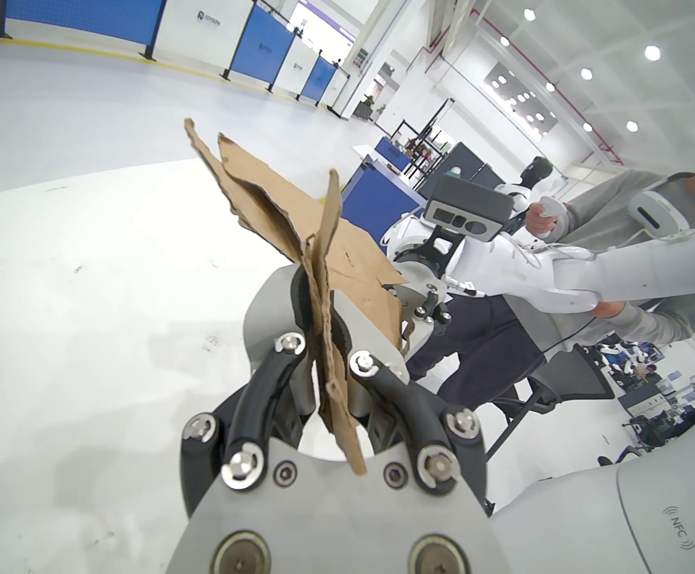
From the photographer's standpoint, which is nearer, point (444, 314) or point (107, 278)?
point (444, 314)

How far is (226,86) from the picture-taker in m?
3.22

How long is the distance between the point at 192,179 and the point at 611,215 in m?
1.11

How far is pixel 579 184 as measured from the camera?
588.3 cm

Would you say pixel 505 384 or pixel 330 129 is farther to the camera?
pixel 330 129

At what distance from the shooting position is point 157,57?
252.1 cm

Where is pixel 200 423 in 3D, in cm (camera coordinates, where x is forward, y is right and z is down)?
(7.1, -3.9, 3.7)

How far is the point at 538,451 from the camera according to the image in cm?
192.3

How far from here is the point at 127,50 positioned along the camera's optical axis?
89.41 inches

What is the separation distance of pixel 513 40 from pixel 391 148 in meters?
5.92

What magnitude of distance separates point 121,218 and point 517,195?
2.56 meters

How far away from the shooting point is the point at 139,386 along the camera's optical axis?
0.24 metres

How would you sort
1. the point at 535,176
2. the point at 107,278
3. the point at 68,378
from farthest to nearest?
1. the point at 535,176
2. the point at 107,278
3. the point at 68,378

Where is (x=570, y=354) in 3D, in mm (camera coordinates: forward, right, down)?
(1233, 1157, 305)

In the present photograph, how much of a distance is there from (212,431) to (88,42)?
3588mm

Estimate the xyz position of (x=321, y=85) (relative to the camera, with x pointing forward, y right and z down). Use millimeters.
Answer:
(5512, -365, -4533)

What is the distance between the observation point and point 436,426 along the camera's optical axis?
0.07m

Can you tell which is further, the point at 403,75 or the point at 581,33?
the point at 403,75

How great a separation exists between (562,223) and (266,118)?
366.5cm

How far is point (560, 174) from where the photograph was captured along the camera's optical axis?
20.204 feet

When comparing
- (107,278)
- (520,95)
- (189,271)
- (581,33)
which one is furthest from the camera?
(520,95)

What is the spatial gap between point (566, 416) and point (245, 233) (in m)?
3.89

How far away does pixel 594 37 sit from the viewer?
377.4cm
